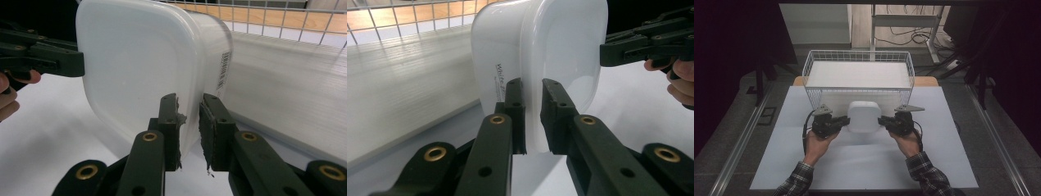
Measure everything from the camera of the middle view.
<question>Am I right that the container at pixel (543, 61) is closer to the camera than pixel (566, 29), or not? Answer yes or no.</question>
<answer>Yes</answer>
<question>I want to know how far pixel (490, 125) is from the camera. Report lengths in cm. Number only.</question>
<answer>7.1</answer>
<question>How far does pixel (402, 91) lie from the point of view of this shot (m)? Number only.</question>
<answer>0.203</answer>
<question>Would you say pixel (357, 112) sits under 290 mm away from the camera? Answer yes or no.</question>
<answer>Yes</answer>
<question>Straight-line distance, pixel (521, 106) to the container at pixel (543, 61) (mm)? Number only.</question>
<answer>47</answer>
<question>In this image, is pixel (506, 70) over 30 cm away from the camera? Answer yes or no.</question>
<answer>No</answer>
